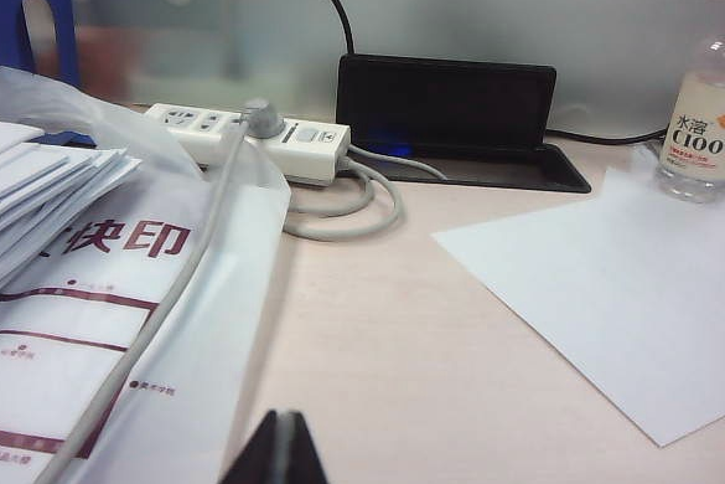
[INFO] gripper advance to level with the power strip at (305, 152): 36.4 cm
